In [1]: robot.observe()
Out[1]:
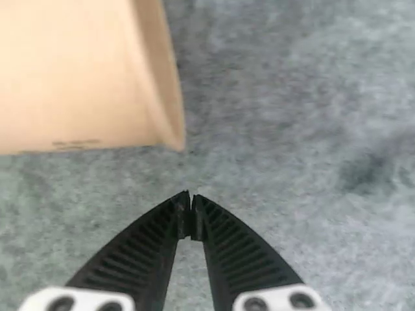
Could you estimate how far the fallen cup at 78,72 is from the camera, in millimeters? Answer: 62 mm
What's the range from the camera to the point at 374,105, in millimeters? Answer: 150 mm
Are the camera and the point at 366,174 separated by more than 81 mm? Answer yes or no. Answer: yes
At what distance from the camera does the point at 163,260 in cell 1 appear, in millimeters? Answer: 95 mm
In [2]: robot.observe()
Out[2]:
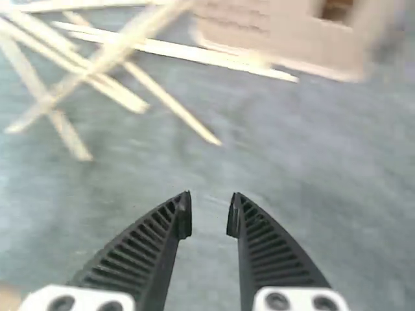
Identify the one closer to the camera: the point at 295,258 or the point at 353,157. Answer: the point at 295,258
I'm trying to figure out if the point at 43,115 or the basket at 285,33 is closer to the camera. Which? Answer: the basket at 285,33
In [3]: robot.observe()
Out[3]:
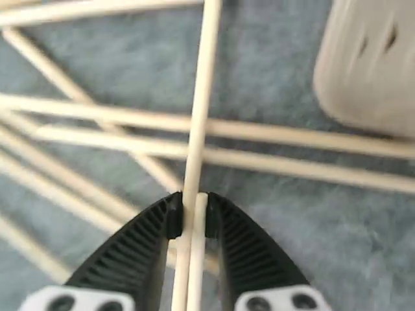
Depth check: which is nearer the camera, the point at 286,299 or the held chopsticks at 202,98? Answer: the point at 286,299
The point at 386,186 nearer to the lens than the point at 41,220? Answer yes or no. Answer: yes
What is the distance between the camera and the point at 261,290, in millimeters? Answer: 81 mm
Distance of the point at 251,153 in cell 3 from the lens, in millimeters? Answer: 141 mm
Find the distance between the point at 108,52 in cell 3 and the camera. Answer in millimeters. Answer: 141 mm
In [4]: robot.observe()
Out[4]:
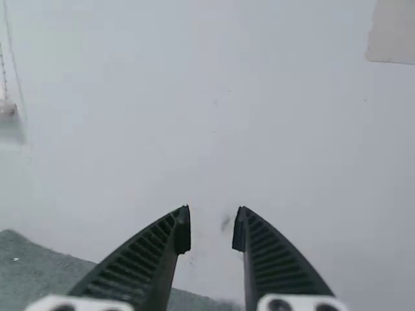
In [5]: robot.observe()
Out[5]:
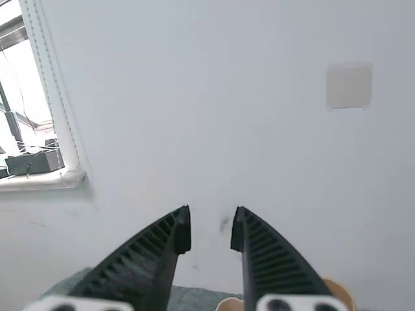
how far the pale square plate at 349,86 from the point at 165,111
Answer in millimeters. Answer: 298 mm
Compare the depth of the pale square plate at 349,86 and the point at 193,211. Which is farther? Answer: the point at 193,211
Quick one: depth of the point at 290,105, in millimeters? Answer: 447 mm
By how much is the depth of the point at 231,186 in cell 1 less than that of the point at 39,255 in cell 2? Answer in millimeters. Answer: 89 mm
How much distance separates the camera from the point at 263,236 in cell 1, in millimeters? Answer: 157 mm
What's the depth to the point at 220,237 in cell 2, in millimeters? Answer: 215 mm
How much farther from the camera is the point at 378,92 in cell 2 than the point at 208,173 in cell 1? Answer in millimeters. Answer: 75 mm
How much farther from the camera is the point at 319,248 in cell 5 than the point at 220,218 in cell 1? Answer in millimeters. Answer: 384 mm
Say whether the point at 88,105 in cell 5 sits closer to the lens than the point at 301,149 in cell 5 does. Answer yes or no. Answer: no
